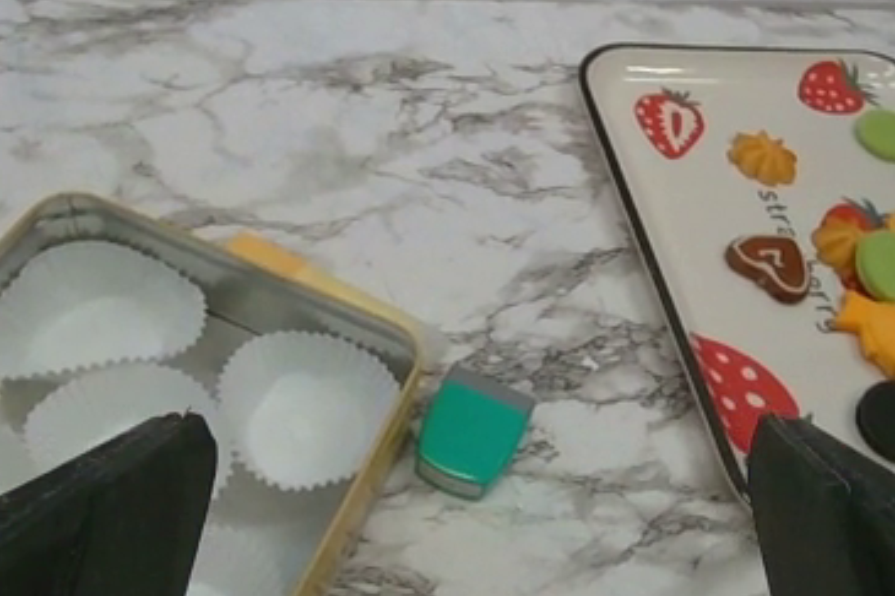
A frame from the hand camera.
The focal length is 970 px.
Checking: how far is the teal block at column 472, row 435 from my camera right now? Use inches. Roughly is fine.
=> 17
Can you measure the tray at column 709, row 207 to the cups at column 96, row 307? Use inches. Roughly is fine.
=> 13
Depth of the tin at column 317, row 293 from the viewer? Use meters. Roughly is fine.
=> 0.42
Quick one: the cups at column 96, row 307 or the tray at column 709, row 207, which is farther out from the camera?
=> tray
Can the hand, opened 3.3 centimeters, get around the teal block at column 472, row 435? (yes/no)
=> no
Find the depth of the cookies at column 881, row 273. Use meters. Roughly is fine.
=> 0.55
